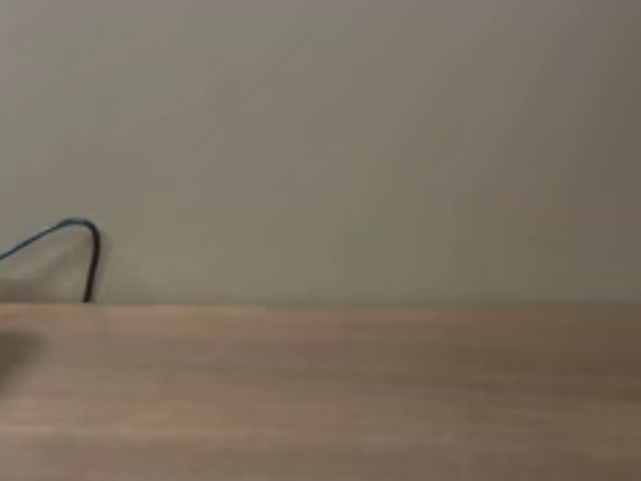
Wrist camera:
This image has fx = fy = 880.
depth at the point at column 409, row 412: 19.4 in.
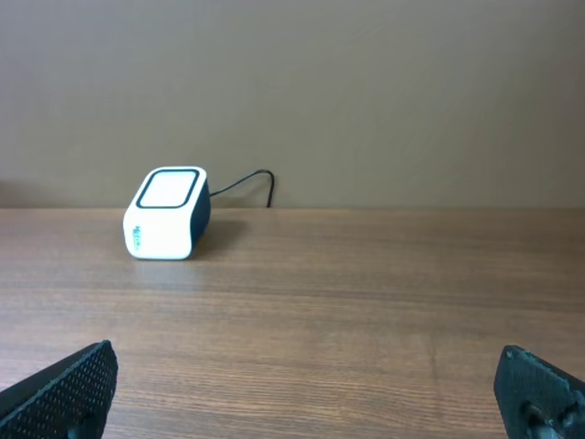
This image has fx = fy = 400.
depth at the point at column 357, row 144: 23.0 in.
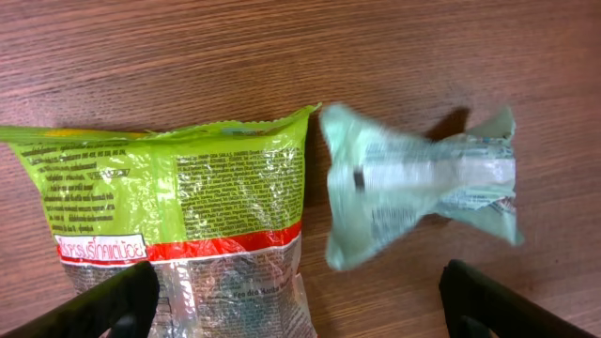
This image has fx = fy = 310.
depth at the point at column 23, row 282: 6.4 in.
